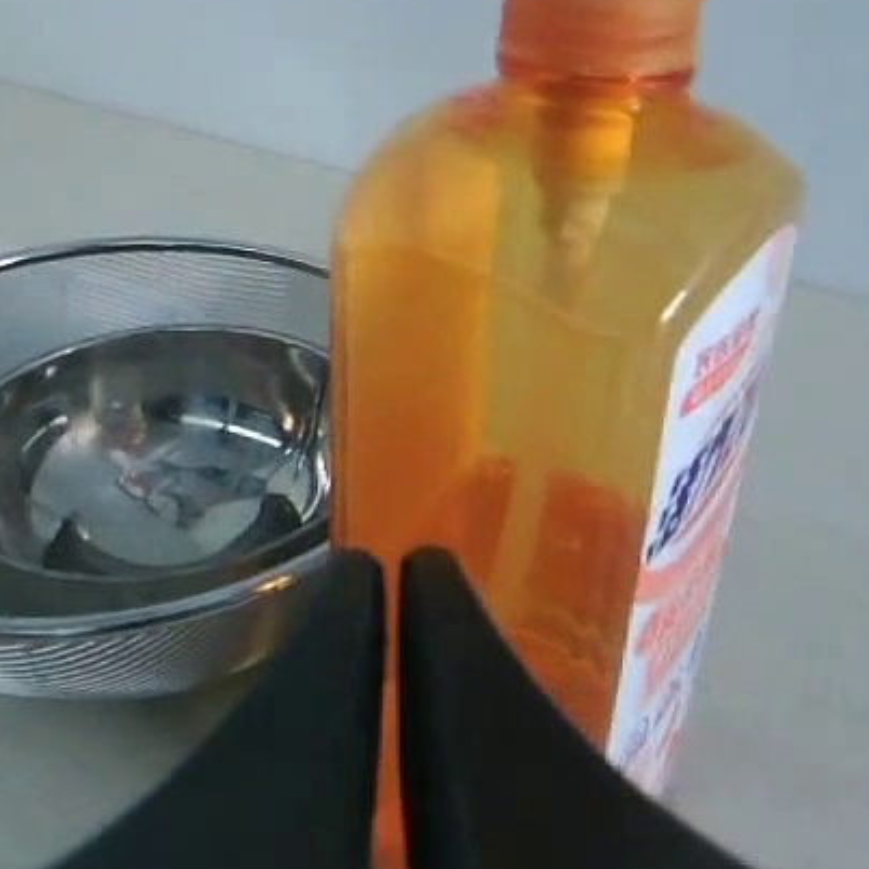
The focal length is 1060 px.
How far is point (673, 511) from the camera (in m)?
0.212
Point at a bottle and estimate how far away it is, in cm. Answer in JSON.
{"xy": [567, 362], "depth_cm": 19.4}
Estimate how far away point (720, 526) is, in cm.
25.7
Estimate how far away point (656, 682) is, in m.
0.247
